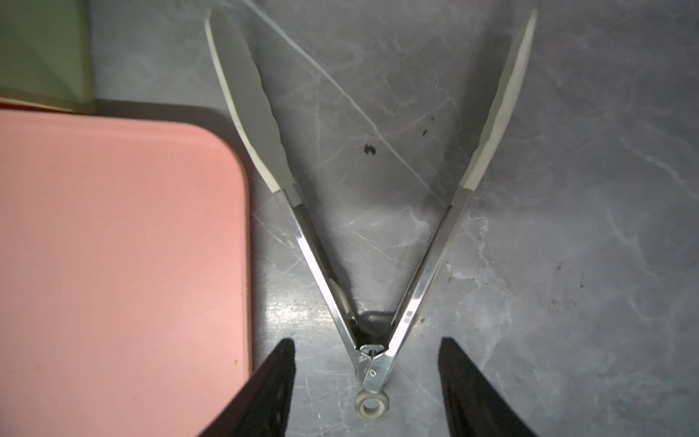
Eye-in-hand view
[request] Please report the distance between the lens and the spot at pixel (356, 20). Use cm.
[reply] 14.7
[request] Please report the distance between the lens and the spot at pixel (188, 65). Use cm.
[reply] 15.0
[request] Please report the distance between the lens and the spot at pixel (352, 206). Use cm.
[reply] 16.3
[request] Please report the distance between the lens and the spot at pixel (401, 83). Use cm.
[reply] 15.2
[request] Please report the distance between the lens and the spot at pixel (230, 26). Use cm.
[reply] 13.4
[request] Please report the distance between the lens and the spot at pixel (467, 70). Use cm.
[reply] 15.2
[request] If you measured straight from the spot at pixel (230, 26) to the spot at pixel (467, 70) with a ruler, what would you get (cm)?
[reply] 13.9
